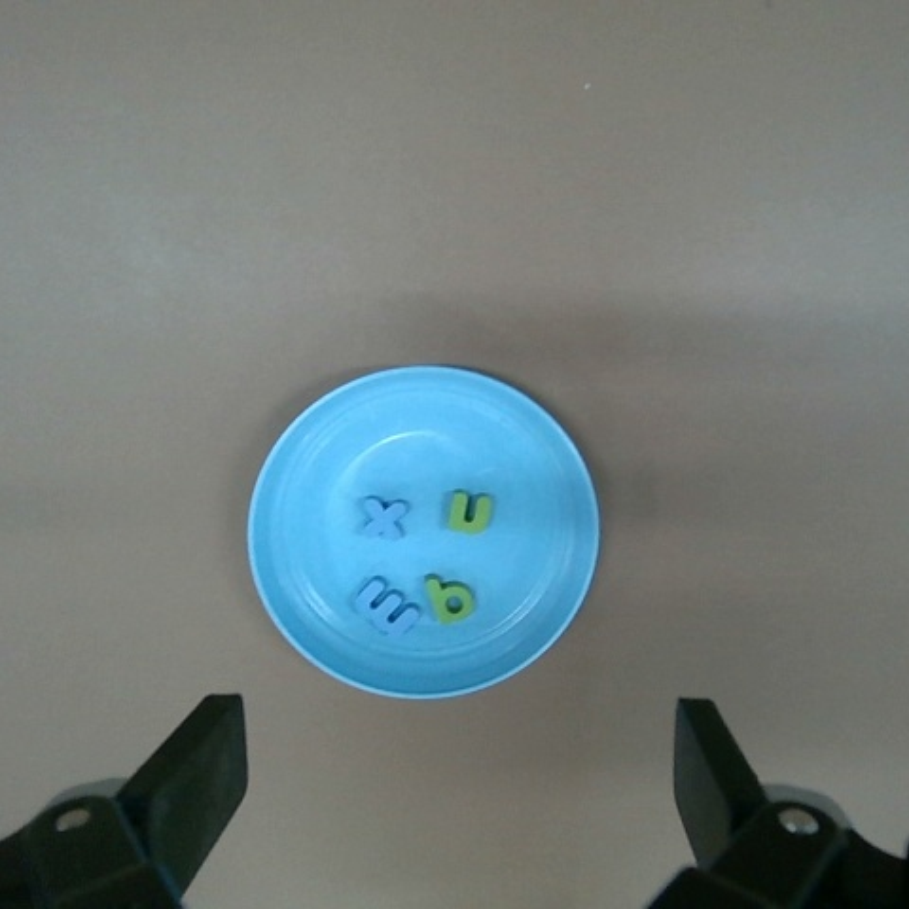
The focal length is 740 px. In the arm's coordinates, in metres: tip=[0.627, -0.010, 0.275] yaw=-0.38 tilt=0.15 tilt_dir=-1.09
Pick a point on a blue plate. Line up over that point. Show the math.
Blue plate: at (427, 525)
Where the gripper would land: (435, 483)
Error right in the image ~ -0.007 m
Error up in the image ~ -0.026 m
Image right, in the arm's axes = (cos(yaw), sin(yaw)) = (cos(-0.38), sin(-0.38)) = (0.929, -0.371)
Image up, in the arm's axes = (-sin(yaw), cos(yaw)) = (0.371, 0.929)
Move = error right * image right + error up * image up = -0.007 * (0.929, -0.371) + (-0.026) * (0.371, 0.929) = (-0.016, -0.022) m
Goal = tip + move = (0.627, -0.010) + (-0.016, -0.022) = (0.611, -0.032) m
Length of the move = sqrt((-0.016)**2 + (-0.022)**2) = 0.027 m
Already lined up (within 0.02 m)? 0.027 >= 0.02, so no
